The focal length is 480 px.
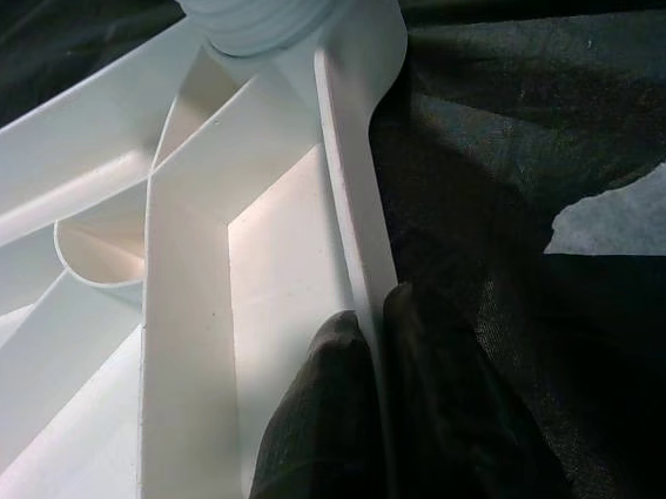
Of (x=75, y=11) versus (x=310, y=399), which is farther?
(x=75, y=11)

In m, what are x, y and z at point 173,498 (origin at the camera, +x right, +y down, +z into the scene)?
(-0.033, 0.052, 0.098)

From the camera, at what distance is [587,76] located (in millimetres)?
117

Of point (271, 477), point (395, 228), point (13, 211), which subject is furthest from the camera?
point (13, 211)

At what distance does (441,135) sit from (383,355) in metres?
0.070

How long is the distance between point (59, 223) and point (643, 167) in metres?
0.164

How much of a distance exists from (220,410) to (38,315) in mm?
73

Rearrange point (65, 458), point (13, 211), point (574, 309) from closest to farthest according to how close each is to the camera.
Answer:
point (574, 309) → point (65, 458) → point (13, 211)

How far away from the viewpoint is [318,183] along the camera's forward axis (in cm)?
14.3

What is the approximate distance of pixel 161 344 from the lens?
0.117 m

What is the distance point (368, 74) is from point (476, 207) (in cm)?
4.8

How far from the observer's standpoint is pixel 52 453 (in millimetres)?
160

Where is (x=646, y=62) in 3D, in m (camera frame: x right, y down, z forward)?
(0.073, -0.044, 0.112)

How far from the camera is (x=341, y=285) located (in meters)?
0.125

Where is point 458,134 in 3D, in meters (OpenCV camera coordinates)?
(0.033, -0.030, 0.126)

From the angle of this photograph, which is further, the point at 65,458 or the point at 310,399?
the point at 65,458

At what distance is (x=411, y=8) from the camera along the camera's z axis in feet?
0.470

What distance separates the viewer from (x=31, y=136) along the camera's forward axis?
196mm

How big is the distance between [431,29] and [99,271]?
124 mm

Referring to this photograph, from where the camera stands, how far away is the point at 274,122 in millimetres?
139

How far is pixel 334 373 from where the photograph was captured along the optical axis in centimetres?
6.9

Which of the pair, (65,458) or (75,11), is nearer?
(65,458)

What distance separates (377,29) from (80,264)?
0.111m
